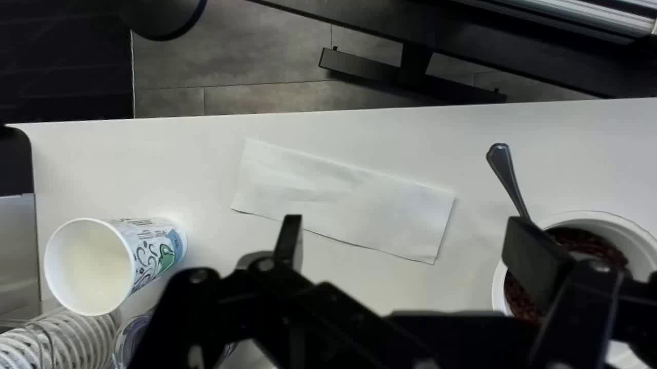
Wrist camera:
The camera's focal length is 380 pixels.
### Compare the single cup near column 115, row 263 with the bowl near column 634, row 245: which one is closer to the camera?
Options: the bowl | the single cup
the bowl

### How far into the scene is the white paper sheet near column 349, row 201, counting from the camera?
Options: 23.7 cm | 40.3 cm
40.3 cm

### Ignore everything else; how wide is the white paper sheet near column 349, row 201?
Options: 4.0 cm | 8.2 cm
8.2 cm

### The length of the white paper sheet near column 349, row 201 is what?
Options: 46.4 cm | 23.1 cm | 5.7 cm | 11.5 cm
23.1 cm

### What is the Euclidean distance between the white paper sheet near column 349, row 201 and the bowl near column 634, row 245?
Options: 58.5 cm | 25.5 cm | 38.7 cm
25.5 cm

